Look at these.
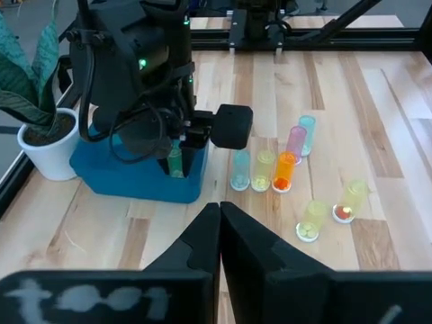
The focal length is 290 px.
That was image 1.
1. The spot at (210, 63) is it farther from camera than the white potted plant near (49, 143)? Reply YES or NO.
YES
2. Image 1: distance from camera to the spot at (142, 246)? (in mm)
around 369 millimeters
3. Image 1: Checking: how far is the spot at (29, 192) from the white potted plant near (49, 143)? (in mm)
around 88 millimeters
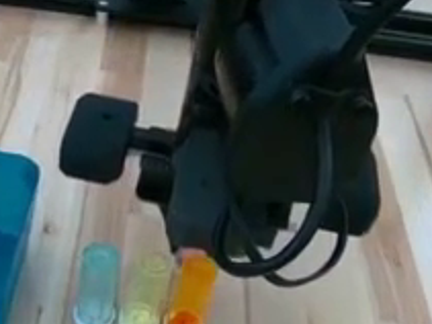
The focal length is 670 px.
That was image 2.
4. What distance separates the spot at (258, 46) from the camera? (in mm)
around 277 millimeters
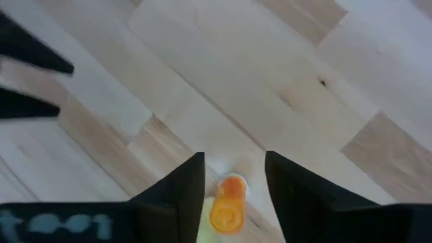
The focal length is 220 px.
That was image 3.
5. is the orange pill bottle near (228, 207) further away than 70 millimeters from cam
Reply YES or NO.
YES
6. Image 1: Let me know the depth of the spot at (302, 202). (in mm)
around 411 millimeters
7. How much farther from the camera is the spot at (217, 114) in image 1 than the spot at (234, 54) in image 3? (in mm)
127 millimeters
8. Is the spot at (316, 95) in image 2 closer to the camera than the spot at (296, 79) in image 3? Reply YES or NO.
NO
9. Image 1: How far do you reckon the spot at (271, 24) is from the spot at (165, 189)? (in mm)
around 497 millimeters
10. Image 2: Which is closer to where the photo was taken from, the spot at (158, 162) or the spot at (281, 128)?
the spot at (281, 128)
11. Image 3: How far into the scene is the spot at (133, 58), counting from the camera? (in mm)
around 209 millimeters
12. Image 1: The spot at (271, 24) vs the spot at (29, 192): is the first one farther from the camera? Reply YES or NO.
YES
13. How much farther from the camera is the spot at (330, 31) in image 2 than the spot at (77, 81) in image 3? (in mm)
47 millimeters
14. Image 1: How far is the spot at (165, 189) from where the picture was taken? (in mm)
around 387 millimeters
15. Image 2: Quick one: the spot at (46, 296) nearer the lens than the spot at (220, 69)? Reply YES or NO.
NO
